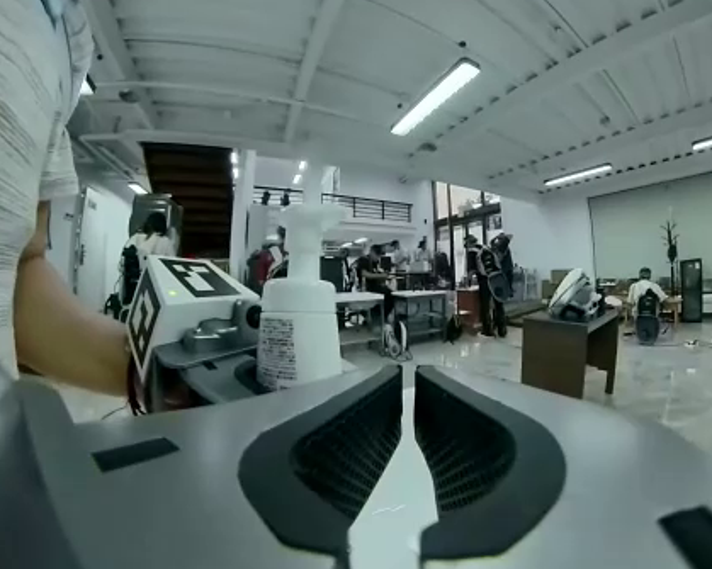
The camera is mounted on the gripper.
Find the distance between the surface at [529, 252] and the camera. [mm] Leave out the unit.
4586
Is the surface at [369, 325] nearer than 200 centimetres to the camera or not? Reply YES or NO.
NO.
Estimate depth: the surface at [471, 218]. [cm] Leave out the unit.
476
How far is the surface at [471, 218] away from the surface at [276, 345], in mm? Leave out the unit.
5373
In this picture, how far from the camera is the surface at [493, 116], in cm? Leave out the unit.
208
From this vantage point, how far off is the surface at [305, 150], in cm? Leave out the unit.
306
